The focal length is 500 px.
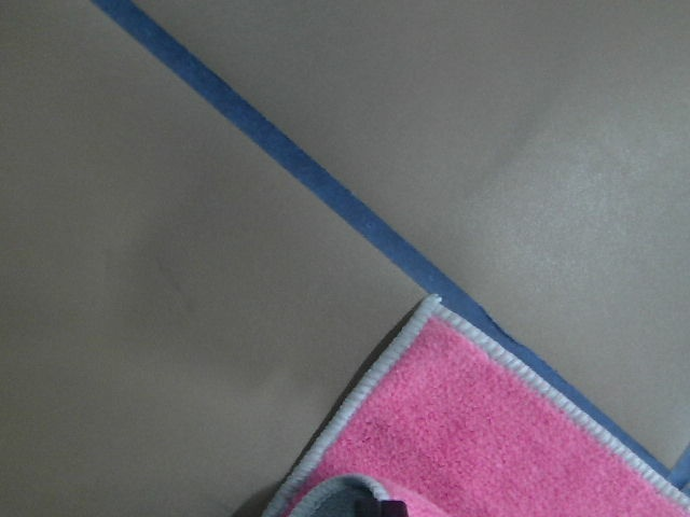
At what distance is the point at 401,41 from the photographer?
20.5 cm

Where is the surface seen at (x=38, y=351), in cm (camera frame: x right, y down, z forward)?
(-11.1, 3.3, 18.0)

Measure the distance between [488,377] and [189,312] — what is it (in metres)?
0.119

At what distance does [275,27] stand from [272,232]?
8.1 cm

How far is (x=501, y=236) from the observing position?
206 mm

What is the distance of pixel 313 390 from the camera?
193 mm

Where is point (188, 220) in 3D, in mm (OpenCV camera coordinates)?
(-59, -16, 190)

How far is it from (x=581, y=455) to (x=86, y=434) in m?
0.191

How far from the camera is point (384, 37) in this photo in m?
0.204

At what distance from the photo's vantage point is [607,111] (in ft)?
0.708

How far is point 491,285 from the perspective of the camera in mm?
205

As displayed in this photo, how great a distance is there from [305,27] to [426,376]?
0.146m

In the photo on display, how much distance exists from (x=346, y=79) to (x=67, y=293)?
13.4cm

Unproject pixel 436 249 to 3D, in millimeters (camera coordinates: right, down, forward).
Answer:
(37, -5, 202)

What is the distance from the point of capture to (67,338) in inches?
7.15

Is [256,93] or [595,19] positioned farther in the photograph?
[595,19]

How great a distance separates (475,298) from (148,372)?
130 millimetres

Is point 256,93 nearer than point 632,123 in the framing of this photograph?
Yes

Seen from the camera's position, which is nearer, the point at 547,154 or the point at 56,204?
the point at 56,204

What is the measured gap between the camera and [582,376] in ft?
0.682

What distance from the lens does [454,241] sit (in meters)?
0.204
